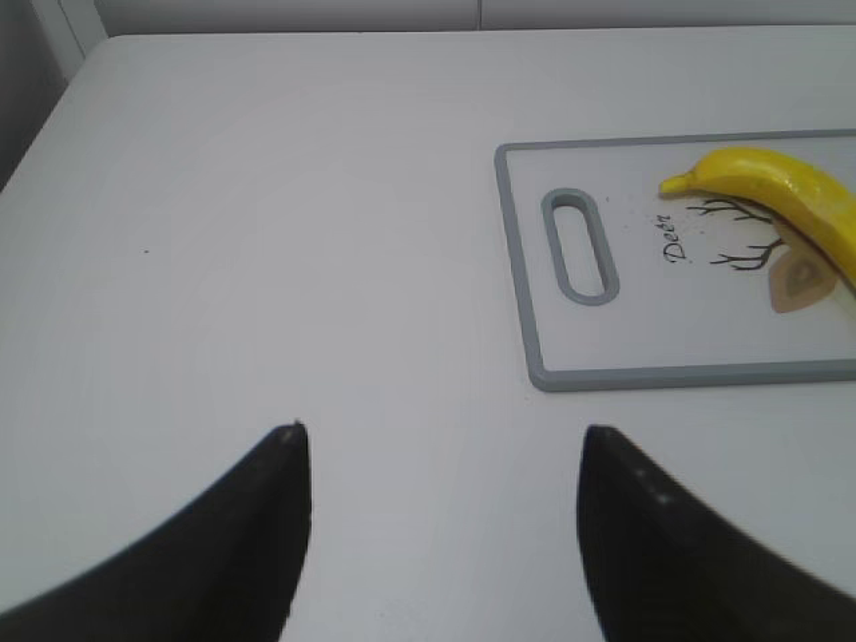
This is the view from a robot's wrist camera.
**If the gripper moved sideways into the yellow plastic banana, which side of the gripper, left or right, would lead into the contact, as the camera sees it?**
right

**Should someone behind the camera, looking the same way, grab the cutting board at <644, 288> with their right or left hand to avoid reaching across their body?**
right

**For someone facing the lens head-on, which arm, left or right, would have to reach across their body to touch the yellow plastic banana?**
right

